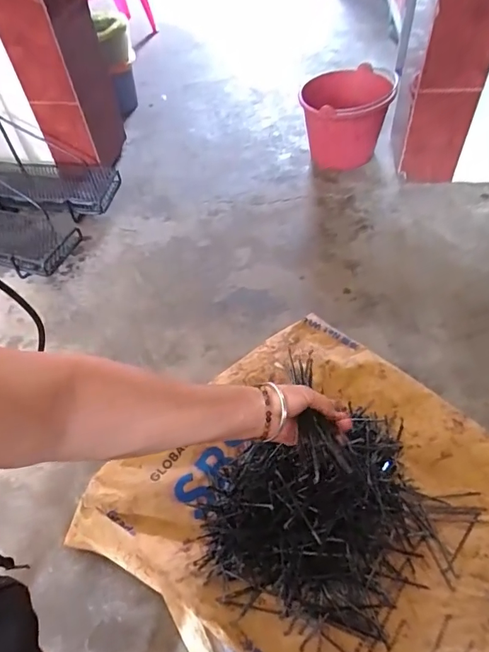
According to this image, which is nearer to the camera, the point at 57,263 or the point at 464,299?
the point at 464,299

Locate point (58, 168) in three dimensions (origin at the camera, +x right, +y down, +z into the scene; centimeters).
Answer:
(-56.6, -47.8, 131.0)

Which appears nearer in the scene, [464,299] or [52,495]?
[52,495]

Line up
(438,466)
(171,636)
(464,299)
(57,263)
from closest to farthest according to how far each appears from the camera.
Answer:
(171,636)
(438,466)
(464,299)
(57,263)

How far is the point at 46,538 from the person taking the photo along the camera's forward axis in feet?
2.239

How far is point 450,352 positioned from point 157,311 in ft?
2.084

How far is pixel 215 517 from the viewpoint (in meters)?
0.673

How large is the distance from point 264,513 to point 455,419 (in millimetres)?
370

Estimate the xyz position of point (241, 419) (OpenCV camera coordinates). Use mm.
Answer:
(-3, 98, 457)

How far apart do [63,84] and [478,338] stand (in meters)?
1.175

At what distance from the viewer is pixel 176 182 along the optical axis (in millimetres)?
1335

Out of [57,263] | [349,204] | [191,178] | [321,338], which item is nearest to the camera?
[321,338]

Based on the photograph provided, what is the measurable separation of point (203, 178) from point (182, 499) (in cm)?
97.8

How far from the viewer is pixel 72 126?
1.227 metres

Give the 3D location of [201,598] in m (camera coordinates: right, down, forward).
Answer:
(-0.060, 0.381, 0.605)

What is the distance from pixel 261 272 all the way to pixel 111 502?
597mm

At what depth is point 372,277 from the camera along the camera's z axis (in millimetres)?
1003

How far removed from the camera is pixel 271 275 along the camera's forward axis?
102.4 centimetres

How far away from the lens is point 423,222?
1156 millimetres

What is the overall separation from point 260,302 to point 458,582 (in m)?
0.609

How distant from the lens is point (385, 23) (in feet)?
6.793

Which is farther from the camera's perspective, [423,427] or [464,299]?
[464,299]

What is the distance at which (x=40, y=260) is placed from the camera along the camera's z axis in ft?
3.344
